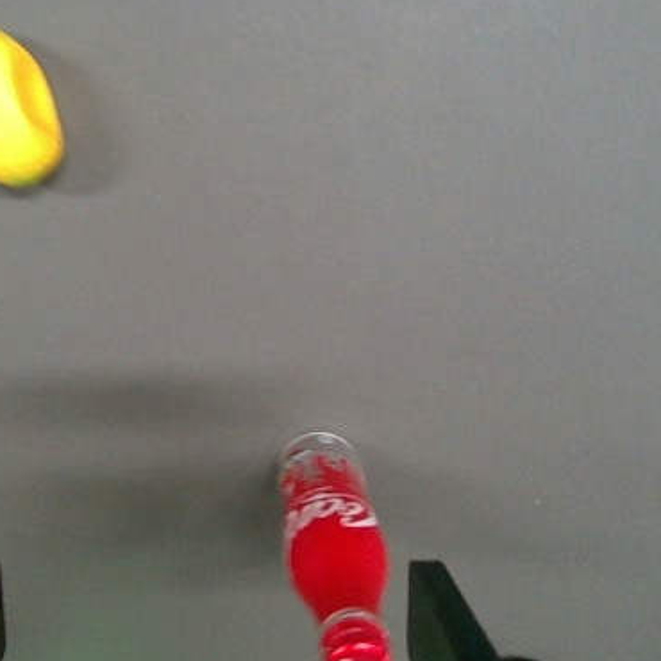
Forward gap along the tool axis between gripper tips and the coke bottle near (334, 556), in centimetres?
about 15.2 centimetres

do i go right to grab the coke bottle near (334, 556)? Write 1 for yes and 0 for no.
1

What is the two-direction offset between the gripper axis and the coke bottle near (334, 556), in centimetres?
right 5.2 centimetres and down 6.6 centimetres

